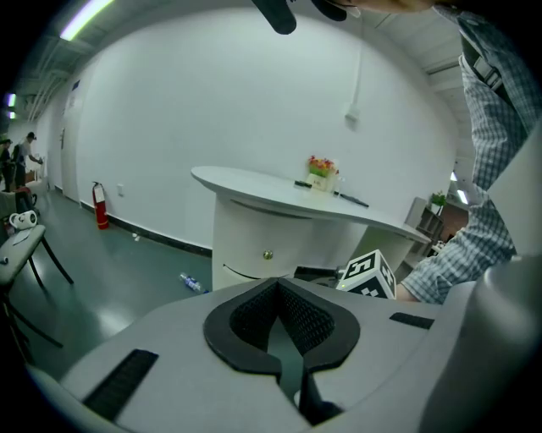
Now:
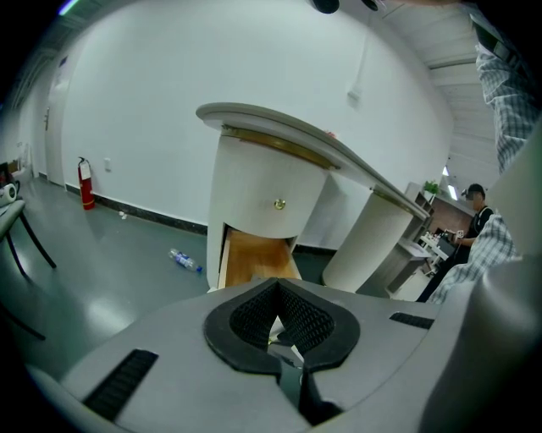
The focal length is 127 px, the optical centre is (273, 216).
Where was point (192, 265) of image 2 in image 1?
[200, 289]
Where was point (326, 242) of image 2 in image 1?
[329, 264]
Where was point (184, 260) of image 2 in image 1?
[192, 283]
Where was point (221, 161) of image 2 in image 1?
[218, 214]
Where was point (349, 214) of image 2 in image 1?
[352, 236]
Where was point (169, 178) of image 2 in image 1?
[178, 206]
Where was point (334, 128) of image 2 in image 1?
[331, 155]
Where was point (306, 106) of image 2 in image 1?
[304, 135]
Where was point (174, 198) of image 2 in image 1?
[183, 224]
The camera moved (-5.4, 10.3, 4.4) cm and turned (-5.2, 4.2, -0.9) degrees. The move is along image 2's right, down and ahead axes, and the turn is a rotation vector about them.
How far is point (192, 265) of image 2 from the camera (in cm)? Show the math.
In image 1: (200, 289)
Lens distortion: too large to triangulate
Depth ≈ 62.5 cm
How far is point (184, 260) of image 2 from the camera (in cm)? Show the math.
In image 1: (192, 283)
Lens distortion: too large to triangulate
Depth ≈ 62.7 cm
